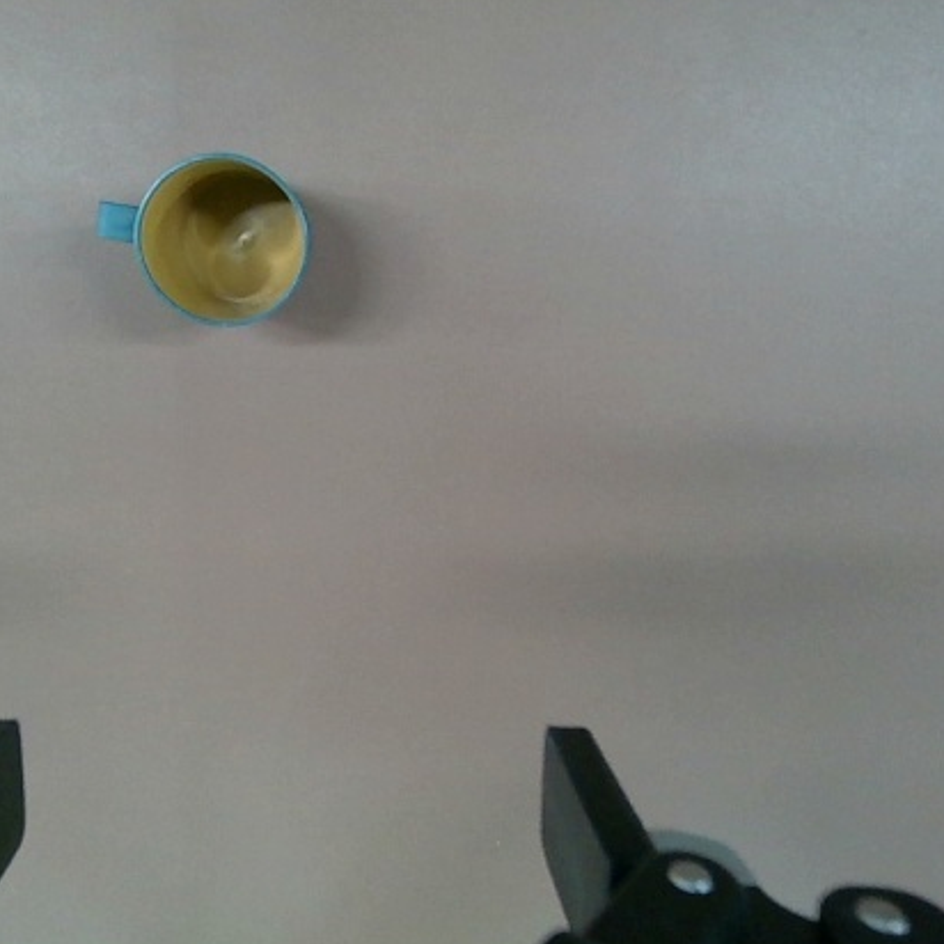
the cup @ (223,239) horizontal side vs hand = left
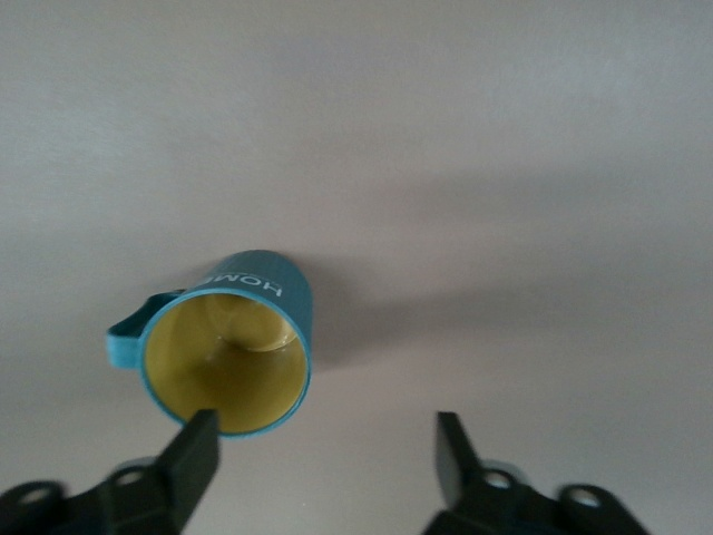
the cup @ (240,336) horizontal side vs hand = left
